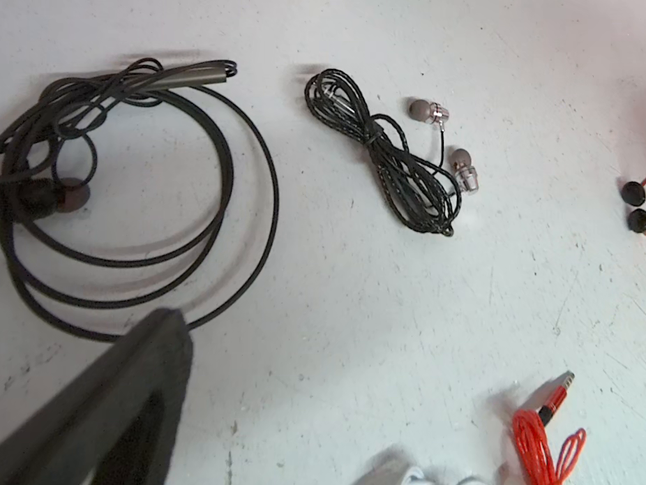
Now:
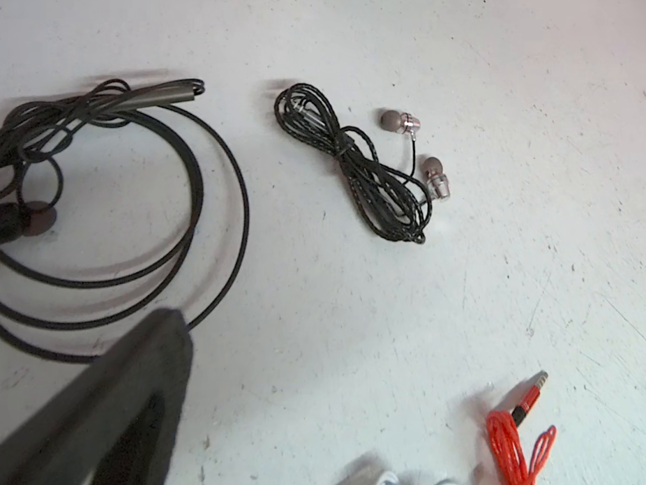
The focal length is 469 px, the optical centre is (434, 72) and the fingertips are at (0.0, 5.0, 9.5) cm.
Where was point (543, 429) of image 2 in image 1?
[572, 431]
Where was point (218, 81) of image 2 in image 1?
[249, 63]
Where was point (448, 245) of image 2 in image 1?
[476, 239]
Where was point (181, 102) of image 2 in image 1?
[212, 83]
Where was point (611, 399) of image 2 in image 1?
[637, 403]
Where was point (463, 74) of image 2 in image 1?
[492, 65]
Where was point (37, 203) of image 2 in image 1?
[71, 180]
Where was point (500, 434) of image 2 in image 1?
[527, 433]
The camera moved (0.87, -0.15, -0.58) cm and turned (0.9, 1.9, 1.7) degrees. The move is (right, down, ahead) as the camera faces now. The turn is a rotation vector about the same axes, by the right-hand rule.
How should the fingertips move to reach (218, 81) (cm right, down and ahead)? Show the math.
Match in image 1: (249, 63)
Lens distortion: small
Corrected for the turn = (249, 63) rotated by (-0.9, -1.9, -1.7) degrees = (231, 76)
Disparity in x = 231 - 218 = 13 px
Pixels from centre = 231 - 434 = -203 px
Depth = (focal length * move right - pixels from centre * move ahead) / disparity = (469 * 0.87 - (-203) * (-0.58)) / 13 = (408.03 - 117.74) / 13 = 290.29 / 13 = 22.3 cm
Right of the camera = (x - centre x) * depth / focal length = (218 - 434) * 22.3 / 469 = -10.3 cm
Down from the camera = (y - centre y) * depth / focal length = (81 - 72) * 22.3 / 469 = 0.4 cm
Offset = (right, down, depth) - fingertips = (-10.3, 0.4, 22.3) - (0.0, 5.0, 9.5) = (-10.3, -4.6, 12.8) cm
Between the fingers? no
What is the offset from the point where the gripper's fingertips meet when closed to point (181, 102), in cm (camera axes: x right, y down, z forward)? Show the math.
Match in image 1: (212, 83)
Lens distortion: small, but non-square pixels can throw off triangulation
Estimated depth ~ 20.1 cm
Right of the camera = (x - centre x) * depth / focal length = (181 - 434) * 20.1 / 469 = -10.8 cm
Down from the camera = (y - centre y) * depth / focal length = (102 - 72) * 20.1 / 469 = 1.3 cm
Offset = (right, down, depth) - fingertips = (-10.8, 1.3, 20.1) - (0.0, 5.0, 9.5) = (-10.8, -3.7, 10.6) cm
Between the fingers? no
